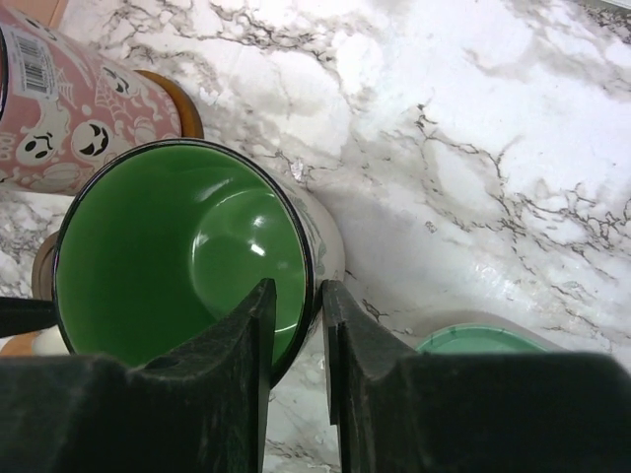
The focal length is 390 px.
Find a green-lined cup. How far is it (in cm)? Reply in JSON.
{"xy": [148, 256], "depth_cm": 19.2}
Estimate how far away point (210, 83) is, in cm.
26.8
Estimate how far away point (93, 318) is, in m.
0.16
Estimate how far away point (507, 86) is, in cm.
21.1
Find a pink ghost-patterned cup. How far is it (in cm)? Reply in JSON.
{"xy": [79, 108], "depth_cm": 18.5}
